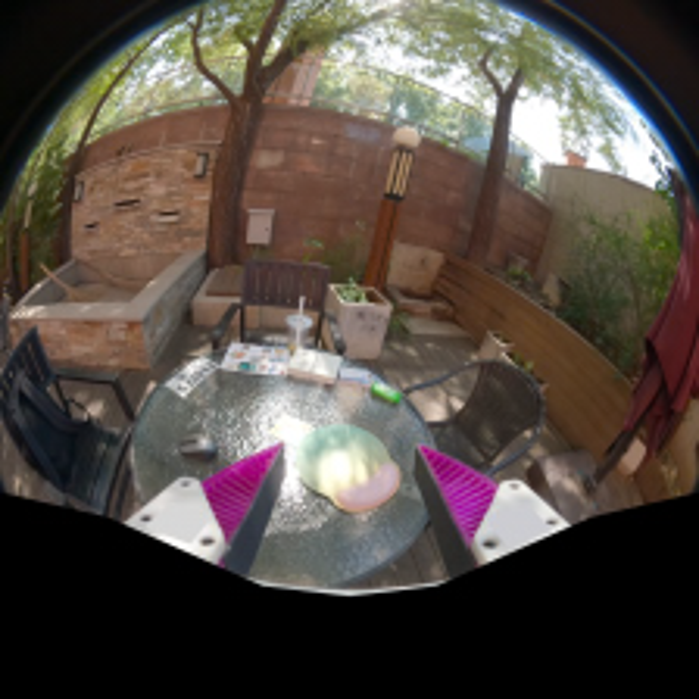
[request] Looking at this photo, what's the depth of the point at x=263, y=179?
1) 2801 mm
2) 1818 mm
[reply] 1) 2801 mm
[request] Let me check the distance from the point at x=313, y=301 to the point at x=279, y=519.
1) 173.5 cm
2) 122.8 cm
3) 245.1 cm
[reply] 2) 122.8 cm
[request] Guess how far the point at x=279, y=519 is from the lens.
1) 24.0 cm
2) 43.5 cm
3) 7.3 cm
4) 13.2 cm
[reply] 2) 43.5 cm
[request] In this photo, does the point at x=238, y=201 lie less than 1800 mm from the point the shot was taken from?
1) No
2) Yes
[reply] 1) No
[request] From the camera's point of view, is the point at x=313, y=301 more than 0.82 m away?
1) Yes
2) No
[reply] 1) Yes
